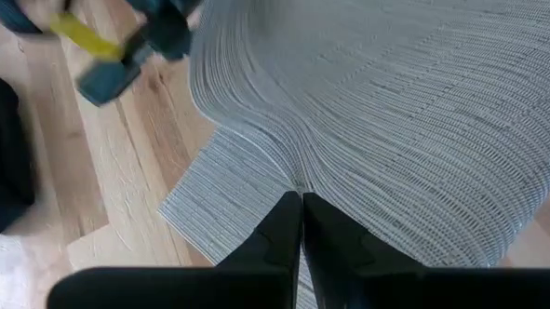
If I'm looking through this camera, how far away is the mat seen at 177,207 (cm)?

24.7 cm

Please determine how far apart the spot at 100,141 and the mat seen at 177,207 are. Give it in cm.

10.5 cm

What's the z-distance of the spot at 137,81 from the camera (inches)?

11.4 in

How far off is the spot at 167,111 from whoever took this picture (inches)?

10.8 in

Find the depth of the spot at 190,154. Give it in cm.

25.8 cm

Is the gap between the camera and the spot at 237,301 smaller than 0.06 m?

yes

